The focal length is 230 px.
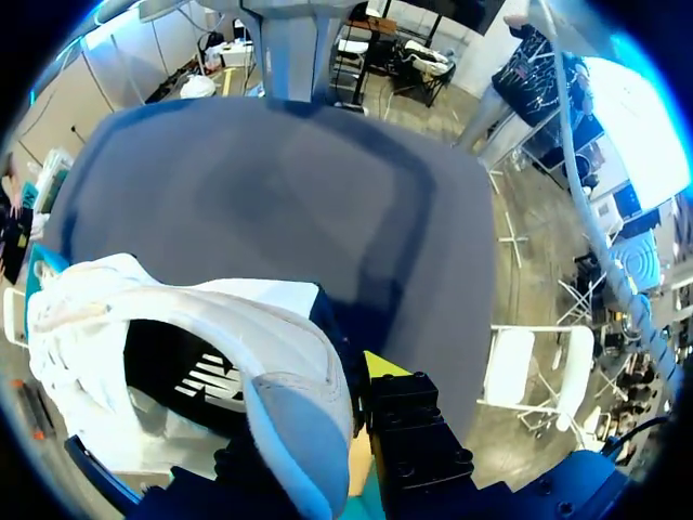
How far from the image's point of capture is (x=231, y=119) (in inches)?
18.83

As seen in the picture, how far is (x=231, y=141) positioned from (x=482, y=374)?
834 millimetres

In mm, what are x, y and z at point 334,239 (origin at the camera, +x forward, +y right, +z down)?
(443, -21, -49)

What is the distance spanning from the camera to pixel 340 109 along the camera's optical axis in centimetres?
53.5

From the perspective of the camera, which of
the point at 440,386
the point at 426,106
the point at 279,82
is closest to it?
the point at 440,386

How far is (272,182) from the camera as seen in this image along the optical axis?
1.480 feet

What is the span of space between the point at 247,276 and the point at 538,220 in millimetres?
2574

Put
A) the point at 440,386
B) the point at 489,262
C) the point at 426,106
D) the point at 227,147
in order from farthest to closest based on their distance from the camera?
the point at 426,106 → the point at 489,262 → the point at 227,147 → the point at 440,386

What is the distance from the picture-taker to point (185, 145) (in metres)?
0.441

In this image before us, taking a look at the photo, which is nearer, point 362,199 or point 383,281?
point 383,281

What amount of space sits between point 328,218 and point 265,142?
0.259 m

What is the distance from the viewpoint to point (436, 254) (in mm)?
473

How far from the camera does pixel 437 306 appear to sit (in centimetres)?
44.6

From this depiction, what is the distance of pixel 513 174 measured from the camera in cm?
176.2

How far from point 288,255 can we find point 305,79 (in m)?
0.813

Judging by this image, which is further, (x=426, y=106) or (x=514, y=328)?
(x=426, y=106)

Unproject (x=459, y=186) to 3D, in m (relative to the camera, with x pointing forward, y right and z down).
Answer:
(0.535, 0.309, -0.211)

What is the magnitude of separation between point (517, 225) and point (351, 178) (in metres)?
1.885

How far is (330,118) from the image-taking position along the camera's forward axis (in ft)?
1.709

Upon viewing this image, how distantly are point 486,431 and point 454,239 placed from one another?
1.709 metres

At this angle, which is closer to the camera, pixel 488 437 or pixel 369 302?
pixel 369 302

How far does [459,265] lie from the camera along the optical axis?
1.566 feet

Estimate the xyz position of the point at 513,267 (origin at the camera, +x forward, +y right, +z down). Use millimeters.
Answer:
(1495, 1376, 14)
